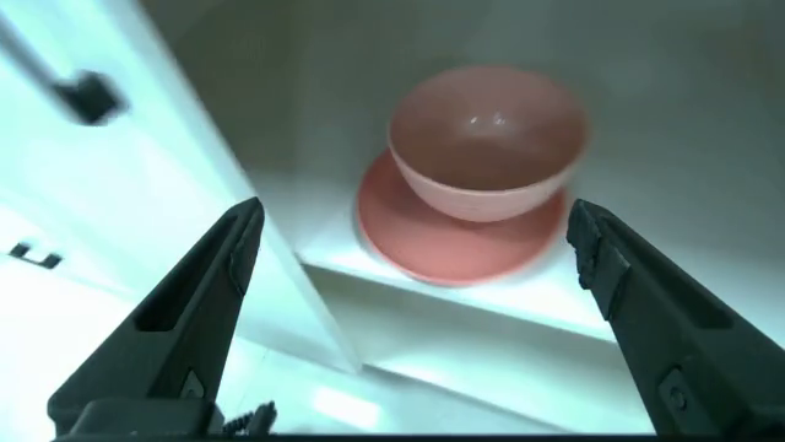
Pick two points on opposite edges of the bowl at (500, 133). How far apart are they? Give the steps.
Actual size: about 13.5 cm
Edges: (406, 181), (573, 97)
Apparent size = sqrt((573 - 406)^2 + (181 - 97)^2) = 187 px
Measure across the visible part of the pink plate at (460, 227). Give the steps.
Actual size: about 14.7 cm
Edges: (358, 205), (545, 247)
Apparent size = sqrt((545 - 358)^2 + (247 - 205)^2) = 192 px
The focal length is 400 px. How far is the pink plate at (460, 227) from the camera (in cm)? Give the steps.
Depth = focal length * actual size / apparent size = 400 * 14.7 / 192 = 30.6 cm
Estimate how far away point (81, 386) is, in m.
0.063
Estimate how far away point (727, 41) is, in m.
0.372
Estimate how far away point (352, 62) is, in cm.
45.5
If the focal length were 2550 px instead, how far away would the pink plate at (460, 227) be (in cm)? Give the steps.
Depth = focal length * actual size / apparent size = 2550 * 14.7 / 192 = 195.2 cm
